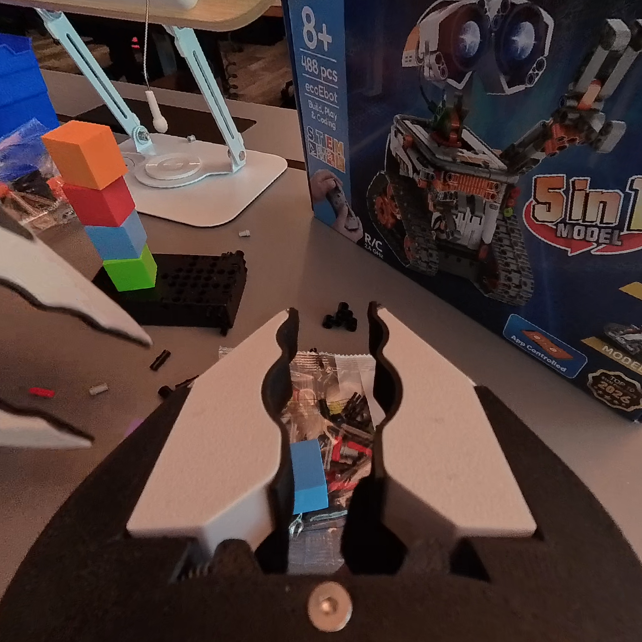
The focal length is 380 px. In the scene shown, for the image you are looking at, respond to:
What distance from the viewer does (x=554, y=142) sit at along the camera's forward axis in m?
0.177

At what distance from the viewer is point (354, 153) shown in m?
0.292

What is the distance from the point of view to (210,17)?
0.921ft

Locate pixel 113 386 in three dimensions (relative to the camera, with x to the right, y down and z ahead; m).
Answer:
(-0.136, 0.045, 0.250)

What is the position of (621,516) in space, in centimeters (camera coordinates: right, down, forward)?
(15.6, 10.3, 18.3)

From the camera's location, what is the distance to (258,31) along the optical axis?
7.812 feet

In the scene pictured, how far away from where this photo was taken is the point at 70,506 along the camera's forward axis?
6.5cm

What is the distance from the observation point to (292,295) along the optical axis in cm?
30.8

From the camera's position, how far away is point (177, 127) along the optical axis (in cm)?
55.9

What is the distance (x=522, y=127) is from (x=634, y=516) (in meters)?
0.205

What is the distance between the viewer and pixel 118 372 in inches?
10.16

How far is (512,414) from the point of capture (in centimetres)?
8.3

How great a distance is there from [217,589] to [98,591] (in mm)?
19

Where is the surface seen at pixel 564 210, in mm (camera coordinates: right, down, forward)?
(121, -53, 187)

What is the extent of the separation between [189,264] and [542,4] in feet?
0.833

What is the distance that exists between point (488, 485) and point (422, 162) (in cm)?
22.2
